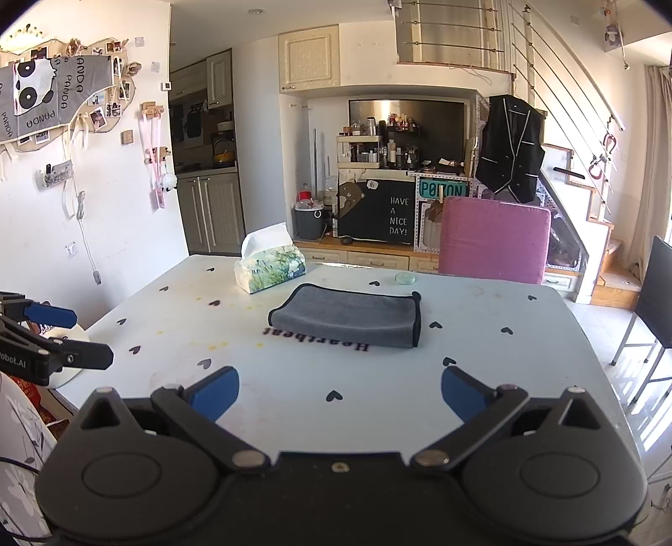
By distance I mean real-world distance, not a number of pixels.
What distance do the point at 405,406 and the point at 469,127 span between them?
97.54 inches

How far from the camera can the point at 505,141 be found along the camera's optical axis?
167.9 centimetres

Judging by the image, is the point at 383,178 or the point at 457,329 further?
the point at 383,178

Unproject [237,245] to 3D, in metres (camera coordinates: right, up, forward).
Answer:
(-0.985, 0.425, 2.800)

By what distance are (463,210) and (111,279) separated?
1.975m

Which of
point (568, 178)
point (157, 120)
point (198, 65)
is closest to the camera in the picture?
point (157, 120)

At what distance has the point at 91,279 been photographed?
959 mm

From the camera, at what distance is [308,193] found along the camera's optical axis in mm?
2582

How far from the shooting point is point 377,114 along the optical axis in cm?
229.2

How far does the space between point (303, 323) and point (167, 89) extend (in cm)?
140.0

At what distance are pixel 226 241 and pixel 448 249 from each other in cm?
200.5

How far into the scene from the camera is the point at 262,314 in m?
0.687

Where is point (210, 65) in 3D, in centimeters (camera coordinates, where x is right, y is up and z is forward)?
(-114.5, 195.5, 200.0)

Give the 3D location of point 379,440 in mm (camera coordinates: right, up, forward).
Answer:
(50, -206, 395)

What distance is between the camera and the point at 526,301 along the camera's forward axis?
70.0 cm

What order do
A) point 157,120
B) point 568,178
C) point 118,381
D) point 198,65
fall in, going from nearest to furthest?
1. point 118,381
2. point 157,120
3. point 568,178
4. point 198,65

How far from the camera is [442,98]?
6.838 ft

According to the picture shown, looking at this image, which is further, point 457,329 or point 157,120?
point 157,120

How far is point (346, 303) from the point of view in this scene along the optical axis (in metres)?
0.704

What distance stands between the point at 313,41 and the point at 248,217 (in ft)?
5.170

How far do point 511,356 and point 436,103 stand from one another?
233.5 cm

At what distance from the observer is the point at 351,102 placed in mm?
2301

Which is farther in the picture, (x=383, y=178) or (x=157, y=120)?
(x=383, y=178)
